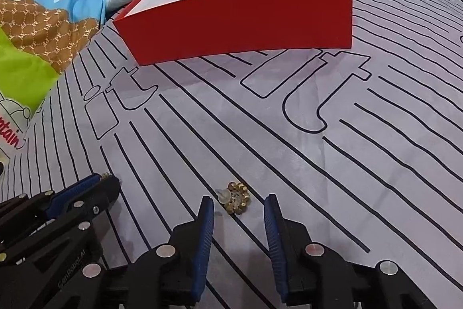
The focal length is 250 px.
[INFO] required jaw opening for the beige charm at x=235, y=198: 1.7 centimetres
